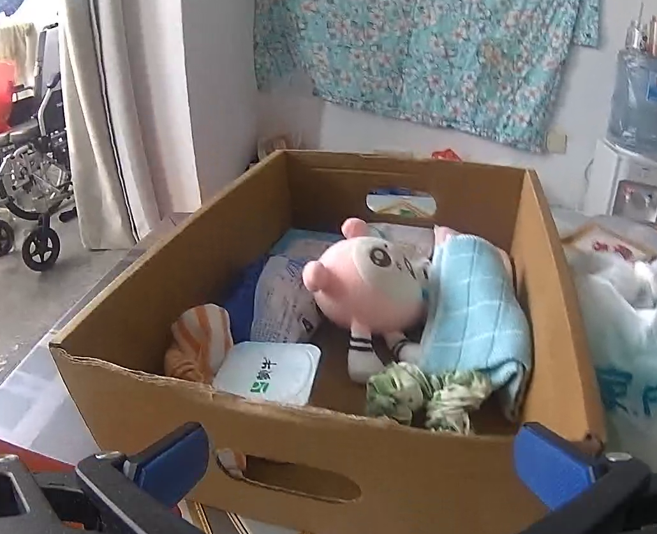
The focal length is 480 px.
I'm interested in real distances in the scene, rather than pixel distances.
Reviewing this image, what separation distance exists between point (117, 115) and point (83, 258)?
19.48 inches

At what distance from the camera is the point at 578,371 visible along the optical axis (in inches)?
8.03

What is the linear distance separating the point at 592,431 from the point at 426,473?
0.078 m

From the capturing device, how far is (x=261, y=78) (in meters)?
1.742

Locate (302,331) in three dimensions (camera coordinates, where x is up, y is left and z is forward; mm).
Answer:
(-52, 21, 387)

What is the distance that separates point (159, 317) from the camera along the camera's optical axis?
1.081 ft

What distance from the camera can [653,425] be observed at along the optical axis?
23.4 cm

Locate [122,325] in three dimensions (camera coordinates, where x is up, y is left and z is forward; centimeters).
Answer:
(-3.6, 13.7, 29.5)

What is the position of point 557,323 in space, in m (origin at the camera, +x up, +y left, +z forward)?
(-0.032, -0.137, 0.261)

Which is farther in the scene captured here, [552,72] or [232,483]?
[552,72]

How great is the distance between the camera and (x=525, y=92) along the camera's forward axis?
156.0 cm

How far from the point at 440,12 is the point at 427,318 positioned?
149.3cm

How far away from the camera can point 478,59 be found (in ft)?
5.090

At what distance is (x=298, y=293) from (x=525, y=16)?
1.562 meters

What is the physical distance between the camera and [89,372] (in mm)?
229

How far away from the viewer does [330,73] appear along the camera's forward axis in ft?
5.512

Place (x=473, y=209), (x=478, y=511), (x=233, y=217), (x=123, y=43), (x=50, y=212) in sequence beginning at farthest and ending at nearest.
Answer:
1. (x=50, y=212)
2. (x=123, y=43)
3. (x=473, y=209)
4. (x=233, y=217)
5. (x=478, y=511)

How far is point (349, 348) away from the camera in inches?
14.92

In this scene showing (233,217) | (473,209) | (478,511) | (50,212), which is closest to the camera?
(478,511)

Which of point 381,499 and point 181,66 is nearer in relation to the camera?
point 381,499

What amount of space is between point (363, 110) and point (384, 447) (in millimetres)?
1684

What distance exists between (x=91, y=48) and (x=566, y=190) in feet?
5.681

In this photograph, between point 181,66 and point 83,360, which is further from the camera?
point 181,66
